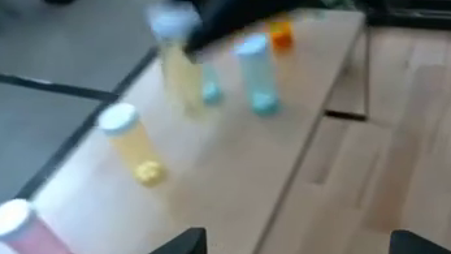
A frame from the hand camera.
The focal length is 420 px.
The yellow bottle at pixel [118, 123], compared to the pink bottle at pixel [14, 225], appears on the right side in the image.
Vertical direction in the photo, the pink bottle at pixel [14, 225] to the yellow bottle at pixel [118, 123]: up.
